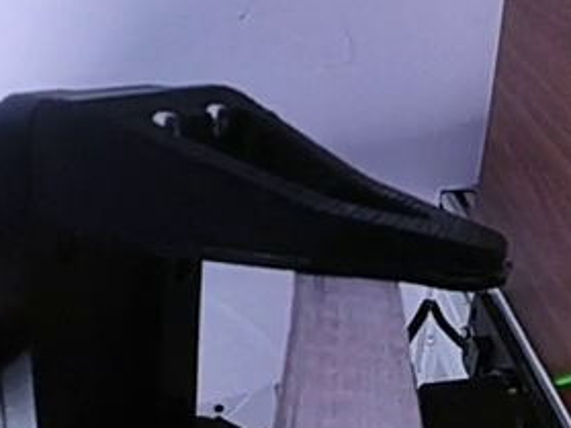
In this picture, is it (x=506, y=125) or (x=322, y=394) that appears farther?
(x=506, y=125)

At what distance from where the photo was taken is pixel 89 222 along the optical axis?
0.12 m

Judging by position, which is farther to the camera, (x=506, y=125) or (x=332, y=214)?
(x=506, y=125)

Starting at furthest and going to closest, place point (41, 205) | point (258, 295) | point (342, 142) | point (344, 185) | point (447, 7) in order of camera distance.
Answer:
point (258, 295), point (342, 142), point (447, 7), point (344, 185), point (41, 205)

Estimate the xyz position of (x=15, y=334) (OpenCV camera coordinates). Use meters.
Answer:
(-0.049, 0.022, 0.119)

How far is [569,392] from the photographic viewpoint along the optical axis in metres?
0.36

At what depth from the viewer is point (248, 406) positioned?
2.131ft

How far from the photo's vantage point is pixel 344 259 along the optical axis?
0.12 m

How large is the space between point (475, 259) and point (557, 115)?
0.28 meters

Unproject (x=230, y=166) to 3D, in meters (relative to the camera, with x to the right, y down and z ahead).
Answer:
(-0.009, -0.008, 0.118)

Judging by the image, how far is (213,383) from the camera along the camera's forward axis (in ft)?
2.13

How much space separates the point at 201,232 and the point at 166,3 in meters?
0.40

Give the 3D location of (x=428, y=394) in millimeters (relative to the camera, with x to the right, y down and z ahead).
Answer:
(86, 109, 406)

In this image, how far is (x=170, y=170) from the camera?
0.376 ft

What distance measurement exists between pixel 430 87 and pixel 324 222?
0.43m

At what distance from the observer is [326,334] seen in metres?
0.10

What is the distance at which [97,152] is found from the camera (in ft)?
0.38

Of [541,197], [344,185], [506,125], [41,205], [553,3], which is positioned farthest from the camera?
[506,125]

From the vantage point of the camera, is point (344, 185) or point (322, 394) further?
point (344, 185)

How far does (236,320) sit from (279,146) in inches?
19.03

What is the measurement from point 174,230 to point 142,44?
1.348 ft

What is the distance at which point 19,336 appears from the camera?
11.8cm

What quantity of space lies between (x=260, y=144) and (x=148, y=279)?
0.132 feet
